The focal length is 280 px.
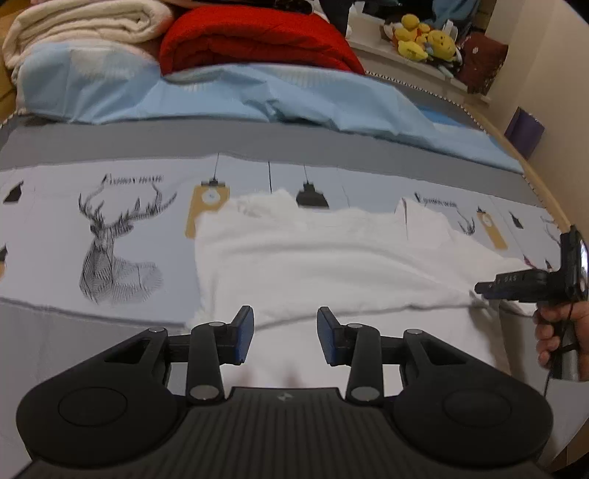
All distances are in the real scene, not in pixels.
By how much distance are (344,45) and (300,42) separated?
0.489 ft

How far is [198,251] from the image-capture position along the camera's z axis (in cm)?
35.6

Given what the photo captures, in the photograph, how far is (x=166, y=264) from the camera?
33.8 cm

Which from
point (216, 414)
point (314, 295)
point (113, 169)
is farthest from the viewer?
point (113, 169)

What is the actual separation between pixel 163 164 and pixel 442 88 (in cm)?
139.9

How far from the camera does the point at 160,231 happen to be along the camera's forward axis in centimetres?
36.7

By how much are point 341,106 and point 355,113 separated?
3.9 cm

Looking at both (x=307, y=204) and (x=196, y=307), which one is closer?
(x=196, y=307)

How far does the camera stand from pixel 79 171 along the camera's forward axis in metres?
0.412

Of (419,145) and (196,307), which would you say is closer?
(196,307)

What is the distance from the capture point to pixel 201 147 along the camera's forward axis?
50.1 centimetres

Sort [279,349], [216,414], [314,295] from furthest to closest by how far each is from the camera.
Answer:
[314,295] → [279,349] → [216,414]

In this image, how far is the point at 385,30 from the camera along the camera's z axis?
4.500 ft

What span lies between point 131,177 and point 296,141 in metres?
0.348

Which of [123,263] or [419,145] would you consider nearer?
[123,263]

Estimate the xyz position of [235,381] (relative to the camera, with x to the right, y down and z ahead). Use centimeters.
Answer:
(-5.6, 14.4, 26.6)

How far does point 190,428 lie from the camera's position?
46 mm

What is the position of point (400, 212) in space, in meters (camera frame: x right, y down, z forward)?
(0.212, -0.065, 0.481)

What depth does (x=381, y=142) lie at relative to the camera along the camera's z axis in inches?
25.34

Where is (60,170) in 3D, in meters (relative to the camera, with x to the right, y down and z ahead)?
(-0.468, -0.157, 0.406)

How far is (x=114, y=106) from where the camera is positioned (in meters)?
0.523

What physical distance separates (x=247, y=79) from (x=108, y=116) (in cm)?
36.6

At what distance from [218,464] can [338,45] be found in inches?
31.36
